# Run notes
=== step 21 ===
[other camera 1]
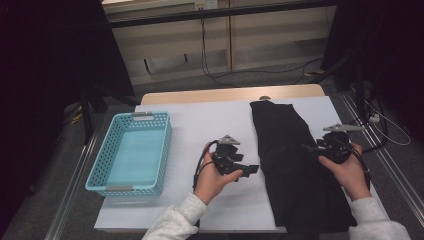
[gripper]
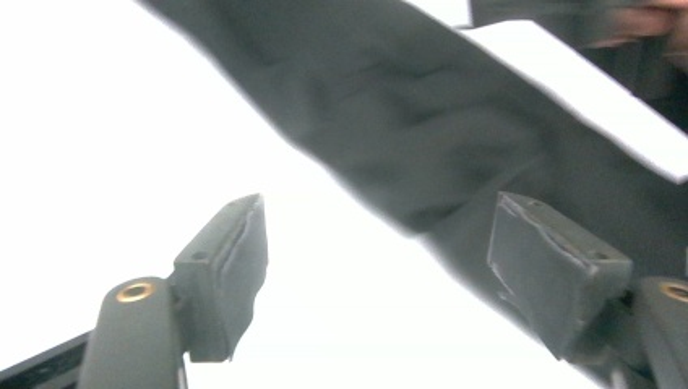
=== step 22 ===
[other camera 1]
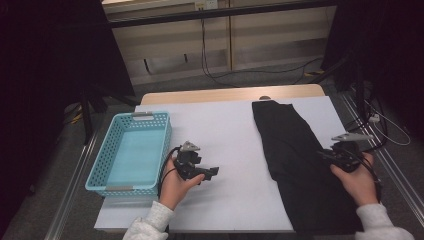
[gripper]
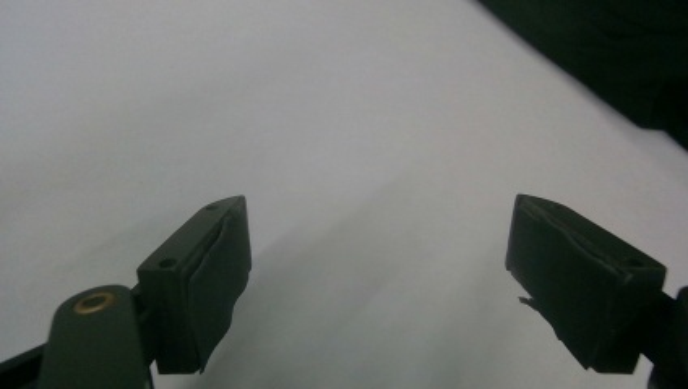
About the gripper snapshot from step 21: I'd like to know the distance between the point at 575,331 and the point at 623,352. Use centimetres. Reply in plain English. The vector from the point at 575,331 to the point at 623,352 has a length of 0.8 centimeters.
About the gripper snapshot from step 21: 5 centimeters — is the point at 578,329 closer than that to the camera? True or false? False.
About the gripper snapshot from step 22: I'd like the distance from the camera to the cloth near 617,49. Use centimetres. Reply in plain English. The depth at the cloth near 617,49 is 21.1 centimeters.
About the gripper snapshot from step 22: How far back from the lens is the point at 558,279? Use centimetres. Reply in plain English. The depth of the point at 558,279 is 7.7 centimeters.
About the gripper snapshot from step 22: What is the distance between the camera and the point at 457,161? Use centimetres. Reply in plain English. The estimated depth of the point at 457,161 from the camera is 16.7 centimeters.
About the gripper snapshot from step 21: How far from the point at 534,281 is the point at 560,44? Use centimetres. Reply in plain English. Going straight from the point at 560,44 to the point at 534,281 covers 37.0 centimeters.
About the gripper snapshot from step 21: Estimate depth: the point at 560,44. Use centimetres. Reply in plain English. The distance from the camera to the point at 560,44 comes out to 35.6 centimeters.
